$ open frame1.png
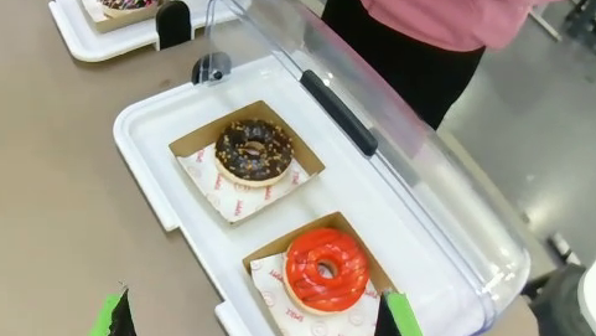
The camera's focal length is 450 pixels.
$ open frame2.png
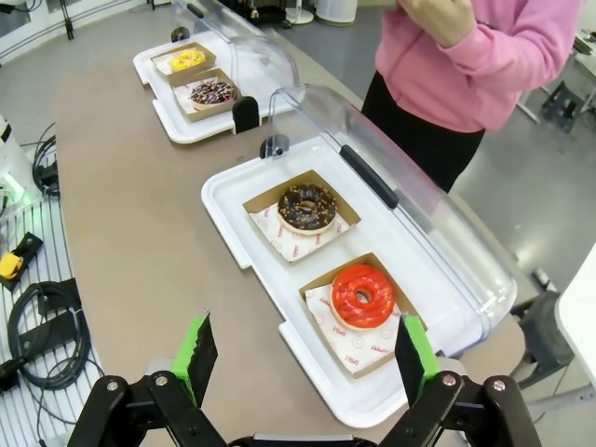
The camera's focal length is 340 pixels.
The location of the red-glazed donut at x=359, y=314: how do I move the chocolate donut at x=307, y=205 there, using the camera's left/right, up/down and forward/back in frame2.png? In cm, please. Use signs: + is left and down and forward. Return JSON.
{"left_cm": -6.6, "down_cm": 15.2, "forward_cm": -10.1}
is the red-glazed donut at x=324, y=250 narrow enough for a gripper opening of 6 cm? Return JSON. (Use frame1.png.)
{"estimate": false}
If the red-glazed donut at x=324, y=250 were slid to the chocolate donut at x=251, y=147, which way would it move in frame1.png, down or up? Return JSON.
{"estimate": "up"}
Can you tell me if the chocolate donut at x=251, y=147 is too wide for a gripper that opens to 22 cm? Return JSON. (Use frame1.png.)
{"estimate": false}
